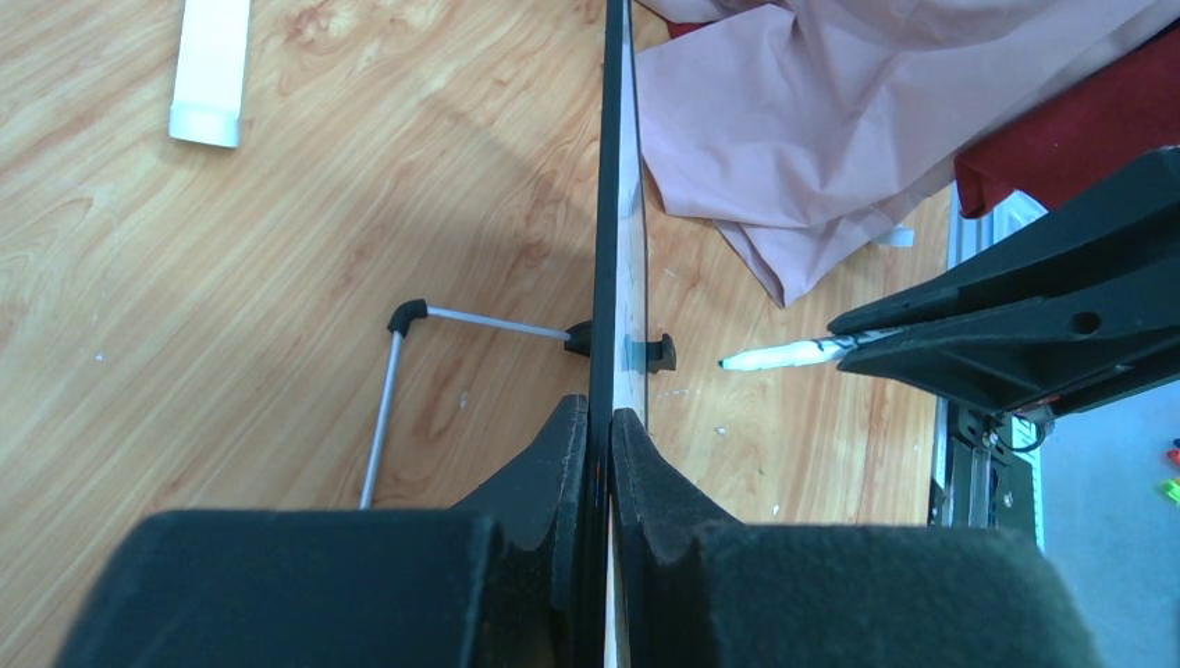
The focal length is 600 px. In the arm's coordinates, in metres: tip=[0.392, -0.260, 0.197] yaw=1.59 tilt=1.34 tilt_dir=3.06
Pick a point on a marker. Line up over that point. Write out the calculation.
Marker: at (813, 351)
Where the gripper would land: (452, 521)
Error right in the picture: about 0.108 m
Error up in the picture: about 0.053 m
Picture right, in the arm's axes = (cos(yaw), sin(yaw)) = (cos(1.59), sin(1.59)) = (-0.019, 1.000)
Picture up, in the arm's axes = (-sin(yaw), cos(yaw)) = (-1.000, -0.019)
Move = error right * picture right + error up * picture up = 0.108 * (-0.019, 1.000) + 0.053 * (-1.000, -0.019) = (-0.055, 0.107) m
Goal = tip + move = (0.392, -0.260) + (-0.055, 0.107) = (0.337, -0.153) m
Distance to move = sqrt((-0.055)^2 + 0.107^2) = 0.120 m
Lined up before moving (within 0.02 m)? 0.120 >= 0.02, so no
